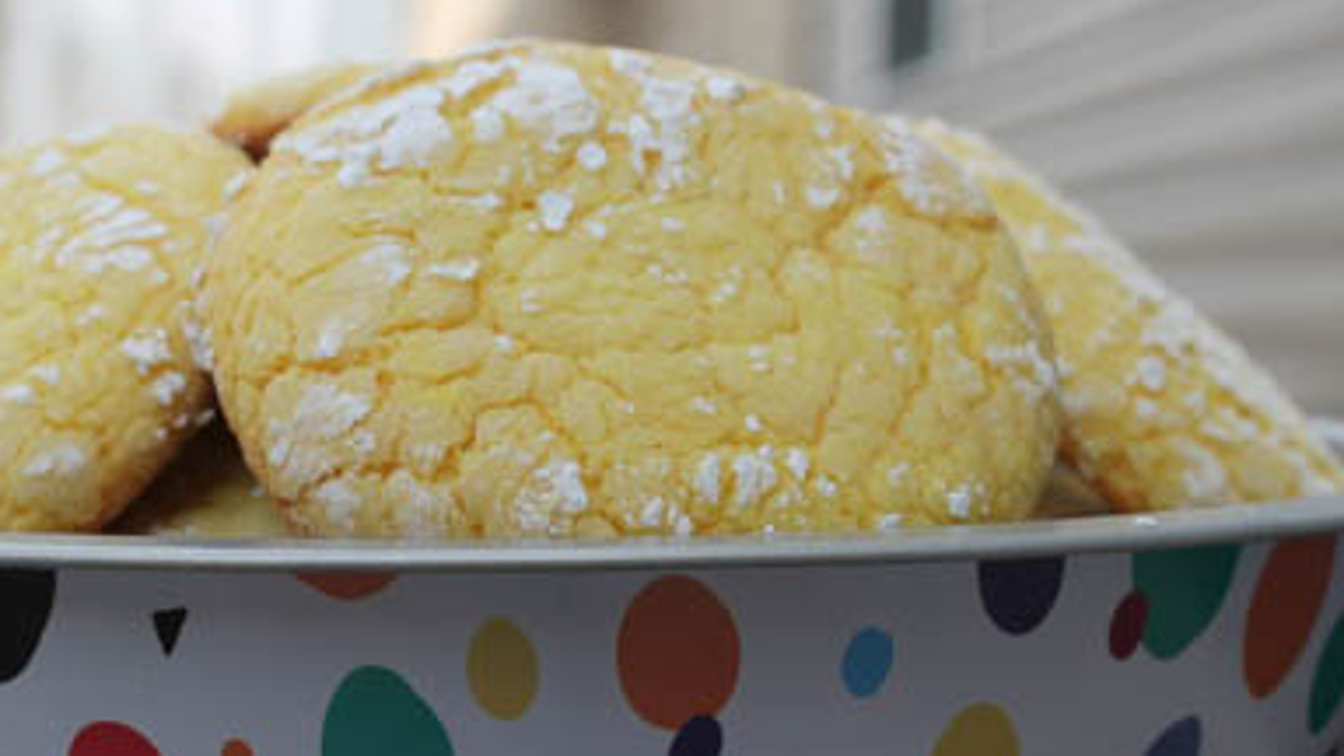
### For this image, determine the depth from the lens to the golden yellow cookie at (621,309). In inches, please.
about 10.5 inches

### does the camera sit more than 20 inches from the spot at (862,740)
no

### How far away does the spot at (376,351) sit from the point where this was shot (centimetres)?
about 26.6 centimetres

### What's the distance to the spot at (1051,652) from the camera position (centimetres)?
about 25.8 centimetres

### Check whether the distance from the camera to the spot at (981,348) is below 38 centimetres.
yes

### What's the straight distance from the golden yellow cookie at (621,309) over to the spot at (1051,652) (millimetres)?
about 56 millimetres

